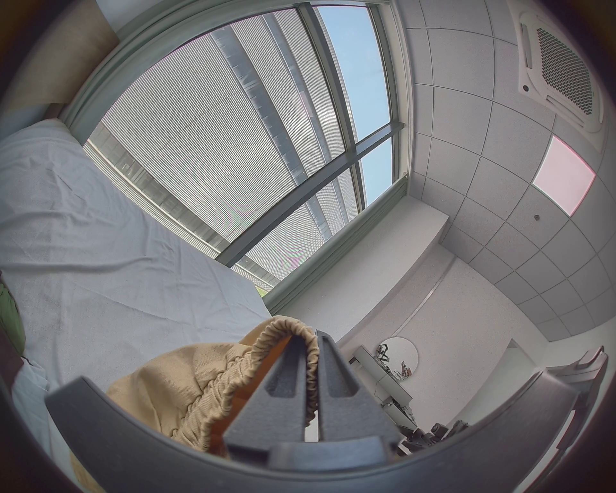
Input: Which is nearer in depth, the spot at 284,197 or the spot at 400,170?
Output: The spot at 284,197.
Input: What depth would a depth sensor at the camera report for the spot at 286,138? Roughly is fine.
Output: ~1.1 metres.
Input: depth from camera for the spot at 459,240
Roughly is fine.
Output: ~2.1 metres.
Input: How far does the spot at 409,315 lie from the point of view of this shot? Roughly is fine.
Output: ~2.2 metres.
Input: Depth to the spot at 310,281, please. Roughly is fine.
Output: ~2.1 metres.
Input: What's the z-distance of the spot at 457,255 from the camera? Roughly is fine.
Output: ~2.3 metres.
